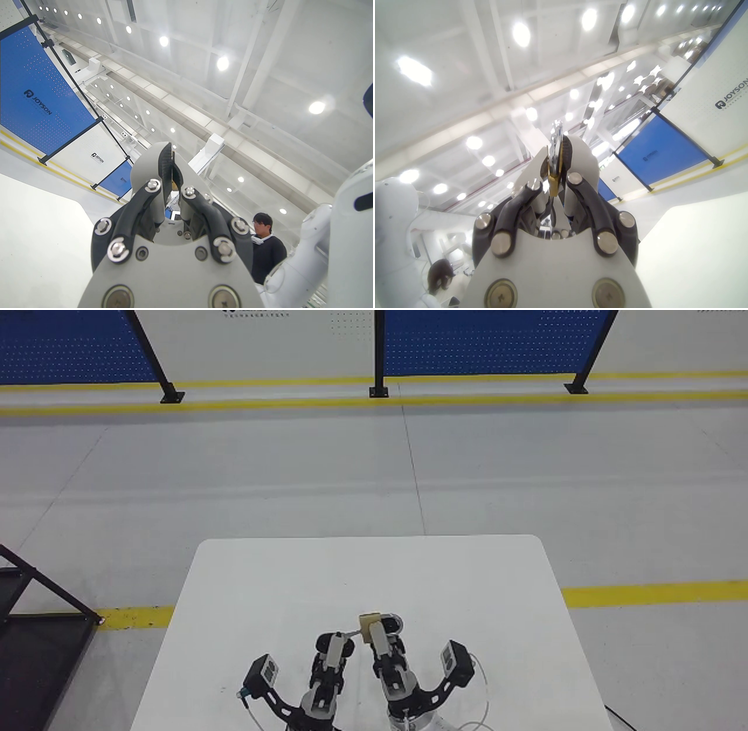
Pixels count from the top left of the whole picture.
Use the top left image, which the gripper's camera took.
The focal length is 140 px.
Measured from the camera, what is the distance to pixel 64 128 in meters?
1.836

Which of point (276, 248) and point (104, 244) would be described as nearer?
point (104, 244)

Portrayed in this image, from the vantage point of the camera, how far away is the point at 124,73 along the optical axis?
21.562ft

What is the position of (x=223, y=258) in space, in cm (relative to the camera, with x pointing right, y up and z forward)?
(2.2, -4.9, 6.4)

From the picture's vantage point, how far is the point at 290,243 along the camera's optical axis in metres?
5.575

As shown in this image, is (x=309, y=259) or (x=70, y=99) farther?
(x=70, y=99)

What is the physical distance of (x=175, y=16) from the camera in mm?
3873

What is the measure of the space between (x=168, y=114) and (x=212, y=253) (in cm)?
634.4

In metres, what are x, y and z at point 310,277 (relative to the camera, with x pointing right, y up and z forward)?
(0.345, -0.314, 0.313)

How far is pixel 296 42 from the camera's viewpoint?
258.0cm

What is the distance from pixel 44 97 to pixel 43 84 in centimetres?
14.5

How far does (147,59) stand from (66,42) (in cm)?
558.2

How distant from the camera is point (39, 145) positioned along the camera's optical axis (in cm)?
176.2

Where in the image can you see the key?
(174,186)

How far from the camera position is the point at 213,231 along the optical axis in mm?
76

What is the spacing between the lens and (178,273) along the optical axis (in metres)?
0.060

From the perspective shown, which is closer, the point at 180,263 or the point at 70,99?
the point at 180,263

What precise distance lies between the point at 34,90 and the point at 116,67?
665.6 cm
